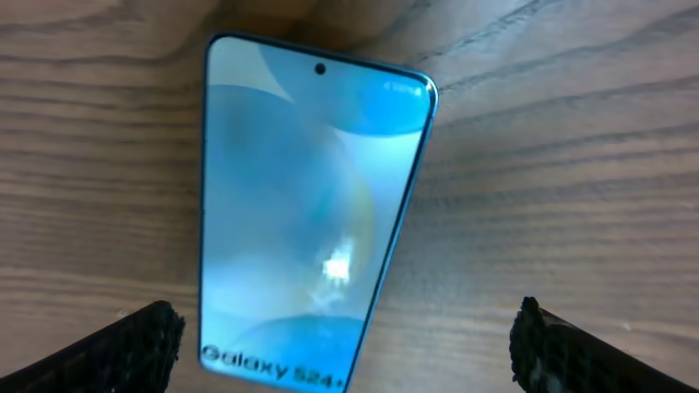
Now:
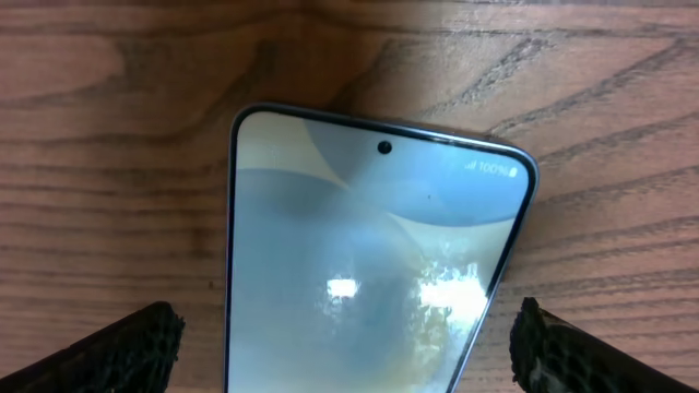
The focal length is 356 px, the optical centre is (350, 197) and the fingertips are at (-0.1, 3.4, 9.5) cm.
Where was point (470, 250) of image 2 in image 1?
[389, 158]
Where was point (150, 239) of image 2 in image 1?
[140, 148]
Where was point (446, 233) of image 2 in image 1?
[369, 142]
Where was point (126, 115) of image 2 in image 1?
[123, 40]
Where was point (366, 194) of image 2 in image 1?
[308, 108]
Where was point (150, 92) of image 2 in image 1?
[142, 21]
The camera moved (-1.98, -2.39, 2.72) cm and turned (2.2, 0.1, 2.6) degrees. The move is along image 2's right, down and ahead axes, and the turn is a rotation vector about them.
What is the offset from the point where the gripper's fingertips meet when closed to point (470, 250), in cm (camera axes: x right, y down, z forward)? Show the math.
Same point in image 1: (389, 158)
Lens distortion: small
Without the rotation = (389, 158) rotated by (-2.2, -0.1, -2.6) degrees = (387, 170)
Parallax in x = 387 - 470 = -83 px
Pixels from centre = 387 - 350 = 37 px
Depth = (focal length * move right - pixels from centre * move ahead) / parallax = (356 * (-1.98) - 37 * 2.72) / (-83) = (-704.88 - 100.64) / (-83) = -805.52 / (-83) = 9.7 cm
Right of the camera = (x - centre x) * depth / focal length = (470 - 350) * 9.7 / 356 = 3.3 cm
Down from the camera = (y - centre y) * depth / focal length = (250 - 197) * 9.7 / 356 = 1.4 cm
Offset = (right, down, depth) - fingertips = (3.3, 1.4, 9.7) - (-0.1, 3.4, 9.5) = (3.4, -2.0, 0.2) cm
Is that point where the fingertips would close? maybe
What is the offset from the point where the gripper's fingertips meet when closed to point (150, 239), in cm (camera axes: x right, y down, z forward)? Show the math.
Same point in image 1: (140, 148)
Lens distortion: small
Without the rotation = (140, 148) rotated by (-2.2, -0.1, -2.6) degrees = (138, 171)
Parallax in y = 171 - 239 = -68 px
Pixels from centre = 171 - 197 = -26 px
Depth = (focal length * move down - pixels from centre * move ahead) / parallax = (356 * (-2.39) - (-26) * 2.72) / (-68) = (-850.84 - (-70.72)) / (-68) = -780.12 / (-68) = 11.5 cm
Right of the camera = (x - centre x) * depth / focal length = (150 - 350) * 11.5 / 356 = -6.5 cm
Down from the camera = (y - centre y) * depth / focal length = (239 - 197) * 11.5 / 356 = 1.4 cm
Offset = (right, down, depth) - fingertips = (-6.5, 1.4, 11.5) - (-0.1, 3.4, 9.5) = (-6.4, -2.0, 2.0) cm
Is that point where the fingertips would close? no
